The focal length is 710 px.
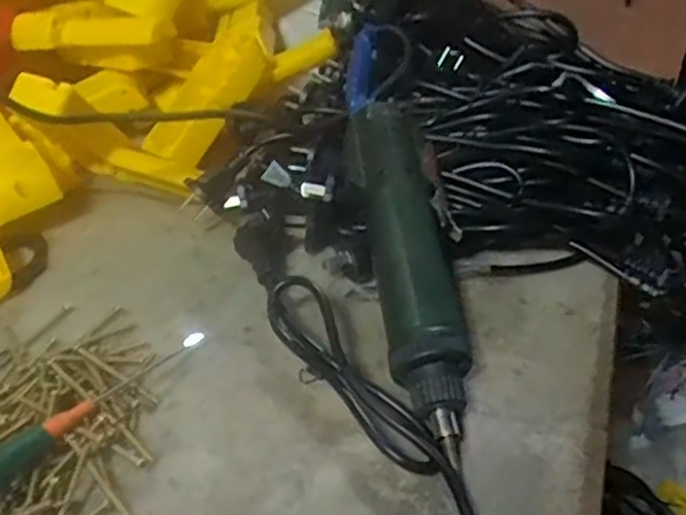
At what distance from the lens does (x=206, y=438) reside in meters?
0.369

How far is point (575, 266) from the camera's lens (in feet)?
1.461

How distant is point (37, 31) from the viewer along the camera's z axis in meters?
0.561

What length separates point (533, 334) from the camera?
41.4 cm

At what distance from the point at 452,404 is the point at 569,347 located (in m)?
0.096

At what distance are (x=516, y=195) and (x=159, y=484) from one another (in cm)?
27.2

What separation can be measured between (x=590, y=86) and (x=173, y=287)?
0.317 meters

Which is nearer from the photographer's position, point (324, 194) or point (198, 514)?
point (198, 514)

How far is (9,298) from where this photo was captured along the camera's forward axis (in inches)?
18.29

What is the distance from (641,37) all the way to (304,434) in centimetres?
49.2

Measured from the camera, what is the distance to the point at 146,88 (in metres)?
0.619

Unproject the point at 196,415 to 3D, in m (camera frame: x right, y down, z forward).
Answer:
(-0.079, 0.086, 0.382)

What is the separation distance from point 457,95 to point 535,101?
5.3cm

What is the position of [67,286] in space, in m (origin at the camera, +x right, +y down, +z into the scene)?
(-0.184, 0.020, 0.471)

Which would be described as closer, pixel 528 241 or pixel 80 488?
pixel 80 488

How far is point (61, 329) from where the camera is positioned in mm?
436

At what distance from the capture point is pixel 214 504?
0.341m

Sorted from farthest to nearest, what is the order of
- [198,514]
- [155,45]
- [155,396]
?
1. [155,45]
2. [155,396]
3. [198,514]

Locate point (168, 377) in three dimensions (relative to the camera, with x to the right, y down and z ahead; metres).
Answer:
(-0.100, 0.069, 0.405)

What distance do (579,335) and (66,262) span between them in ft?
1.122

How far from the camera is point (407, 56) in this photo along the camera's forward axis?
1.590 feet

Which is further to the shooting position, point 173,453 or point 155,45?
point 155,45

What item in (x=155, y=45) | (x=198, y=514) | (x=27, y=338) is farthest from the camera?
(x=155, y=45)
